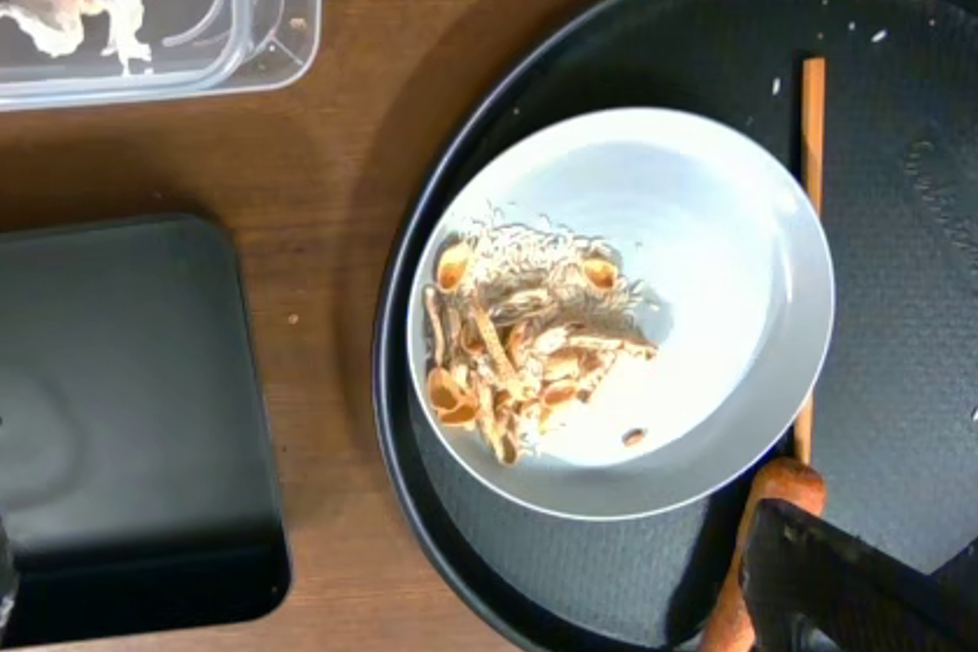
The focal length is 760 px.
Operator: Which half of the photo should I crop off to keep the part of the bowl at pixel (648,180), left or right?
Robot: left
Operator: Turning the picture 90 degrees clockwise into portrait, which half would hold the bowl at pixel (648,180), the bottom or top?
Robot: bottom
